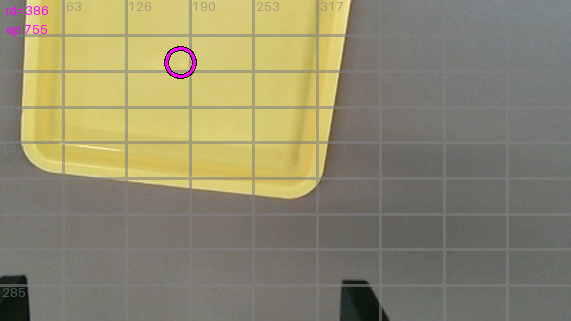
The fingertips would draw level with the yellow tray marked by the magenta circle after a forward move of 44cm.
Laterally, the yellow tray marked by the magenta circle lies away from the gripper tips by 4cm left.
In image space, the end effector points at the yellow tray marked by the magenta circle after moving up.
